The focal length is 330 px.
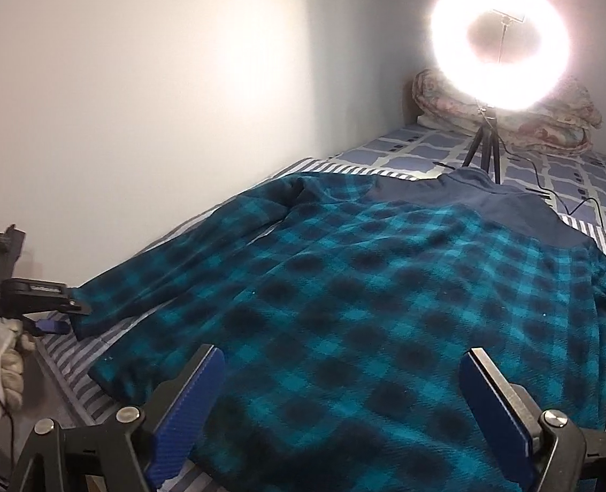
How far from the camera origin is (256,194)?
0.624 metres

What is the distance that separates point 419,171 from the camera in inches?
31.73

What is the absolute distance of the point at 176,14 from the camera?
48.9cm

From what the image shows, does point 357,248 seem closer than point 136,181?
Yes

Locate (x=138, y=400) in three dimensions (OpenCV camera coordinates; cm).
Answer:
(-16.1, 14.5, 26.1)

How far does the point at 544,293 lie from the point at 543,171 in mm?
720

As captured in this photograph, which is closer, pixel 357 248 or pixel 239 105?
pixel 357 248

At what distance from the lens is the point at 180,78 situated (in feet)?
1.843

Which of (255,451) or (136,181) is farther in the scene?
(136,181)

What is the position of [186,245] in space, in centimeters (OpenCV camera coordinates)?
(-18.9, -0.2, 51.2)

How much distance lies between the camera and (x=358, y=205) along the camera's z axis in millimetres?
576

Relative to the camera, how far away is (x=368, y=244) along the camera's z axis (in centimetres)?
42.7

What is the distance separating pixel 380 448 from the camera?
202mm

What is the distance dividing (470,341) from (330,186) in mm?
465

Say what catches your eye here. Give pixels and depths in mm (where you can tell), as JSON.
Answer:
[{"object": "plaid fleece shirt", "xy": [391, 313], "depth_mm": 324}, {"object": "navy collar", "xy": [466, 185], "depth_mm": 655}, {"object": "ring light", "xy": [500, 38]}]

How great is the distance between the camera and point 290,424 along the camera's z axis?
23.1 cm

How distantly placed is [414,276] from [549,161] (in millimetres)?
963

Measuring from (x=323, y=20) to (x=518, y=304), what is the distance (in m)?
0.884
